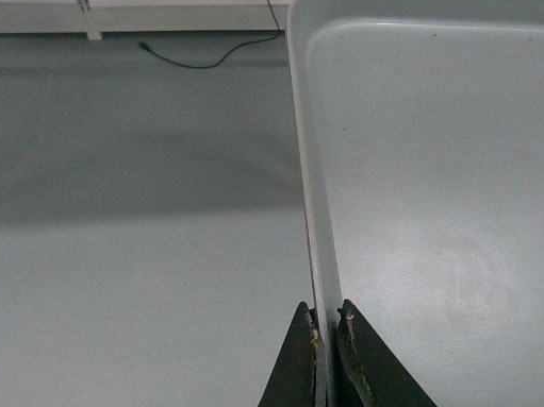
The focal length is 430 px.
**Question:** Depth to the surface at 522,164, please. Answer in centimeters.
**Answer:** Approximately 13.9 centimeters

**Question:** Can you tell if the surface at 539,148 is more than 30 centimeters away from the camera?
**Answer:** Nope

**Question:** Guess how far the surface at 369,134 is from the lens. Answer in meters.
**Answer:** Approximately 0.133 meters

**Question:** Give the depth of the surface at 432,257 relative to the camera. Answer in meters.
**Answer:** Approximately 0.119 meters

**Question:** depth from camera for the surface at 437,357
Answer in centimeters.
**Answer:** Approximately 10.3 centimeters

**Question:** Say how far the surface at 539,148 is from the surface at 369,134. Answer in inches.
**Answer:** Approximately 2.4 inches

